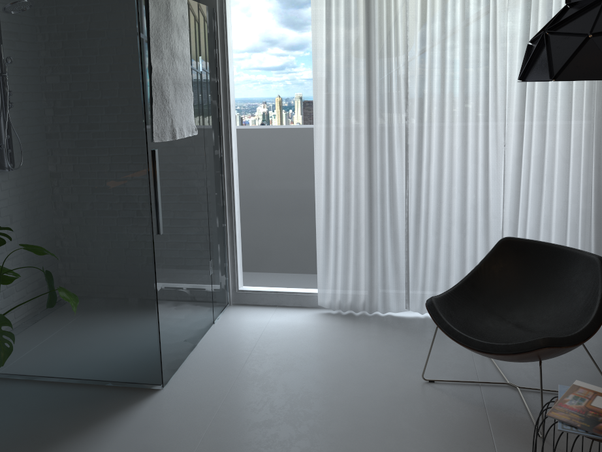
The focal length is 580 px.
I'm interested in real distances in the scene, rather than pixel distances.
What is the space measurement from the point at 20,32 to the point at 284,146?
5.90 feet

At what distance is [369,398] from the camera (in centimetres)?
301

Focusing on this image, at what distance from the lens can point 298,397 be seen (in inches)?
120

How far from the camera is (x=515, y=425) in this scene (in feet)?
9.03

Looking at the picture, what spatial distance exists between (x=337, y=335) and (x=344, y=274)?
0.45 meters

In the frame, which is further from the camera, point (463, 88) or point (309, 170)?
point (309, 170)

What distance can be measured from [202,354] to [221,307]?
24.2 inches

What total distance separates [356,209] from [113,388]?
182cm

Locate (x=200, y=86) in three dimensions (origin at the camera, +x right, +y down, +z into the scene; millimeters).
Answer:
(-631, -875, 3563)

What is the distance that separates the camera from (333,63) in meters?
3.71

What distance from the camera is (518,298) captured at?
3.19m

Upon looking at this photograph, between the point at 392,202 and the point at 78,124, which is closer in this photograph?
the point at 78,124

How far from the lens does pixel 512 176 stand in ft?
12.1

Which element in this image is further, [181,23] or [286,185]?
[286,185]

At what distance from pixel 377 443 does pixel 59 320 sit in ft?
5.84

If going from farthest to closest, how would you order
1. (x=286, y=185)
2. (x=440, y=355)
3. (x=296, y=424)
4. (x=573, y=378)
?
(x=286, y=185)
(x=440, y=355)
(x=573, y=378)
(x=296, y=424)

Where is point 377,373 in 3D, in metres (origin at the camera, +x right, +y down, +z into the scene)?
(0.42, 0.81, 3.25)

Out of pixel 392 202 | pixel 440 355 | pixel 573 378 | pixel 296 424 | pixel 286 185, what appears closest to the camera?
pixel 296 424

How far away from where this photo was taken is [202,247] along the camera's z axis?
368cm

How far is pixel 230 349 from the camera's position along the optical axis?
3.59m

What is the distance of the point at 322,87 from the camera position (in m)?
3.77

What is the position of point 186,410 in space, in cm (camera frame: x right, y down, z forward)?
(-57, 91, 295)

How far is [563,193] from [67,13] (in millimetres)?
3039
